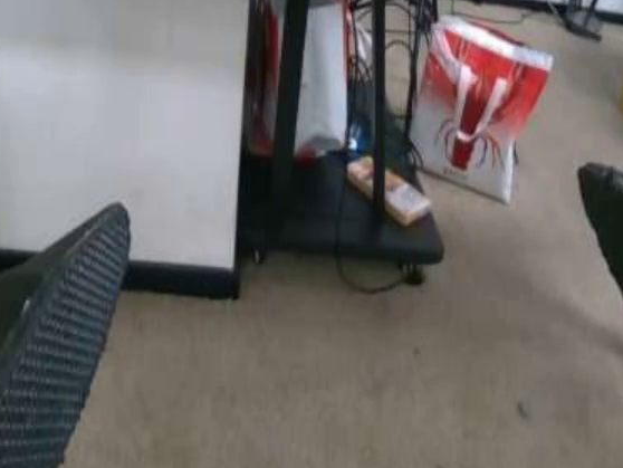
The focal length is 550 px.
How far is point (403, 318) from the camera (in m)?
1.051
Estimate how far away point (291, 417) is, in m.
0.848
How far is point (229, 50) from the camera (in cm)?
84.5
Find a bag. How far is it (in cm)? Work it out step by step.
Position in the image: (481, 79)
Edge pixels: (419, 90), (523, 123)
Size in pixels = √((523 - 419)² + (123 - 90)²) = 109 px
Physical size ≈ 26.3 cm
Distance = focal length · physical size / size in pixels = 550 · 26.3 / 109 = 132.7 cm
